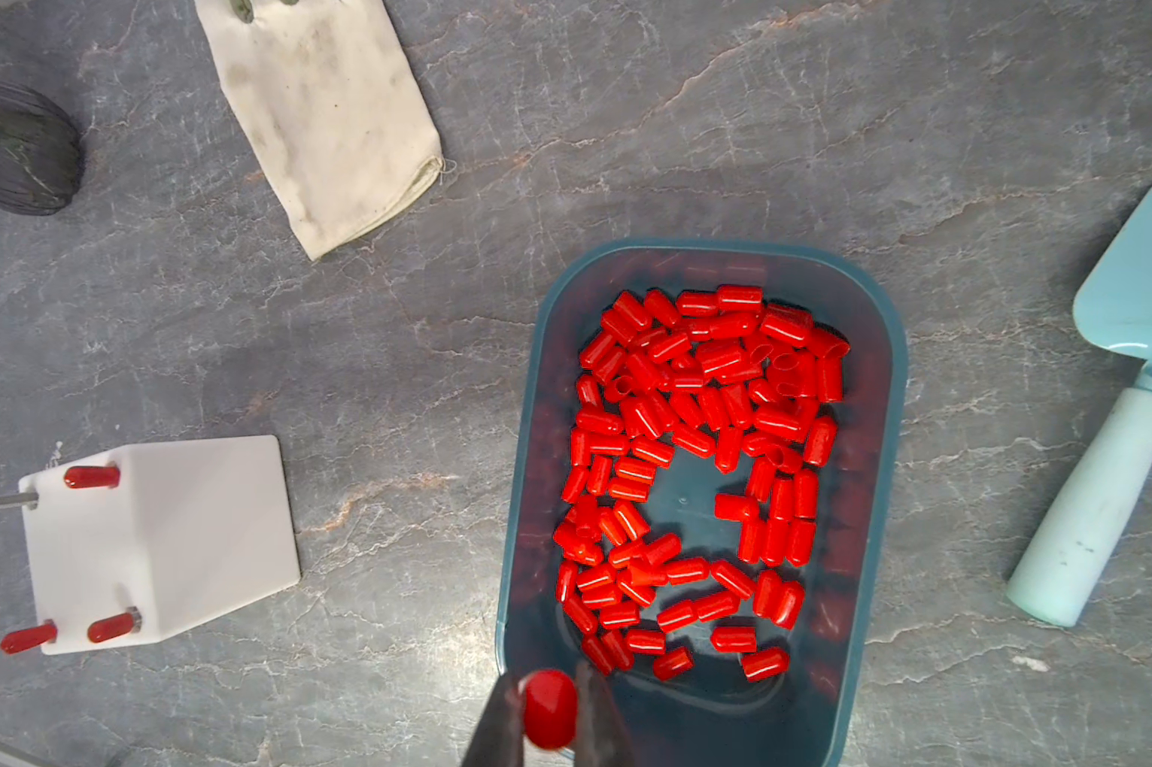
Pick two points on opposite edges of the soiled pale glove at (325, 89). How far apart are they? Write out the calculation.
Real size ≈ 12.9 cm
Endpoints: (240, 125), (405, 57)
Size in the image = √((405 - 240)² + (125 - 57)²) = 178 px
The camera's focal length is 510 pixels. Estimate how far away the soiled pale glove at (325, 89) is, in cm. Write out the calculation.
Depth = focal length × real size / size in the image = 510 × 12.9 / 178 = 37.0 cm
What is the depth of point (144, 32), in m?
0.438
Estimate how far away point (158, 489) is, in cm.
30.7
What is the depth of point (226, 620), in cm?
42.0
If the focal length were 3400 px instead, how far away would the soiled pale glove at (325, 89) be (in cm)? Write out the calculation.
Depth = focal length × real size / size in the image = 3400 × 12.9 / 178 = 246.4 cm
